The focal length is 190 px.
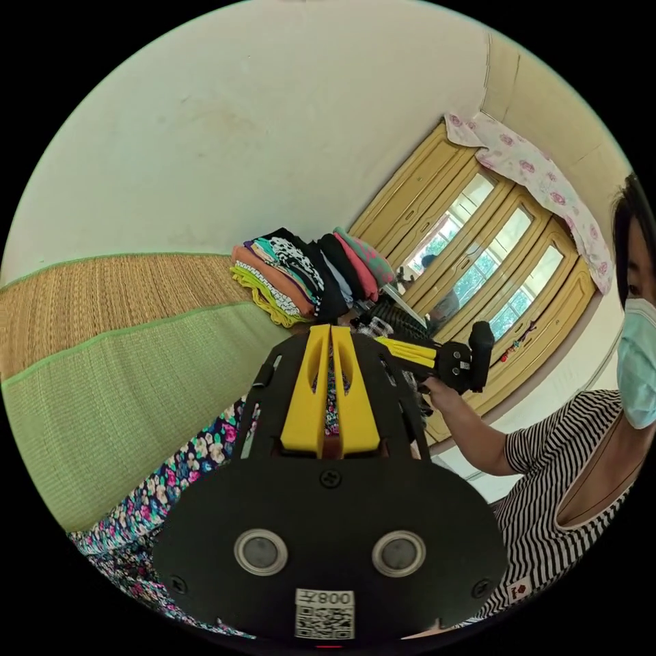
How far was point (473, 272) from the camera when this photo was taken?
115.4 cm

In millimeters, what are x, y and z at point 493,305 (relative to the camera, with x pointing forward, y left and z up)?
(1116, -1191, 219)

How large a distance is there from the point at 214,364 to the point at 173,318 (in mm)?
170

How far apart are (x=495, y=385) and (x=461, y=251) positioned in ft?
3.864

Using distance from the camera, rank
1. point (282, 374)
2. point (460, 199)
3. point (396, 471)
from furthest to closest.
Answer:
point (460, 199), point (282, 374), point (396, 471)

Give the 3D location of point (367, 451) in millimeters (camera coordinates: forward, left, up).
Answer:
(61, -13, -42)

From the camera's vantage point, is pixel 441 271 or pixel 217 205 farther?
pixel 441 271

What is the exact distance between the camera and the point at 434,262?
1213 mm

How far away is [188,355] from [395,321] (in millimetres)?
874

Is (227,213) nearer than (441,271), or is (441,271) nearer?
(227,213)

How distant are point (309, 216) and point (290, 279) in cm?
55.3

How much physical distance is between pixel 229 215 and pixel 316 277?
439mm

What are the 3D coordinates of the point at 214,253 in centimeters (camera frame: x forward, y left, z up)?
(69.3, 49.5, 34.7)

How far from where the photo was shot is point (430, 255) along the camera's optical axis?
4.088 ft

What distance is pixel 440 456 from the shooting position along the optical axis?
1617 millimetres

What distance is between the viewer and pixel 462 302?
4.102 feet

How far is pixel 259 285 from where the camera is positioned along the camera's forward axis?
65.9cm

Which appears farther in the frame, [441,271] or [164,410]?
[441,271]

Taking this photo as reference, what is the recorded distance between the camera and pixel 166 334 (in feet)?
1.159

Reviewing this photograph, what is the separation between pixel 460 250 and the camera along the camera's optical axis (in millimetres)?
1110

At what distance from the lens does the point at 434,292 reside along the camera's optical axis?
126.7 cm

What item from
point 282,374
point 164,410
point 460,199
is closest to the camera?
point 282,374

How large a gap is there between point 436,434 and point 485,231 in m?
1.793
